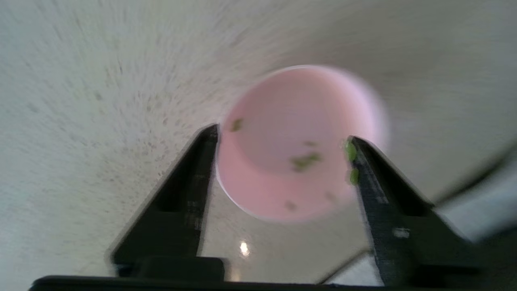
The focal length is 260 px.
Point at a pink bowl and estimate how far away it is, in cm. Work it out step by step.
Position in the image: (311, 105)
Endpoints: (254, 216), (343, 70)
Span in pixels = sqrt((343 - 254)**2 + (216 - 70)**2) = 171 px
Real span ~ 13.9 cm
Depth = focal length * real span / span in pixels = 260 * 13.9 / 171 = 21.1 cm
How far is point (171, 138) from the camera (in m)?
0.215
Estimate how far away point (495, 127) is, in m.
0.278
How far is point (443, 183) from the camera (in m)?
0.297
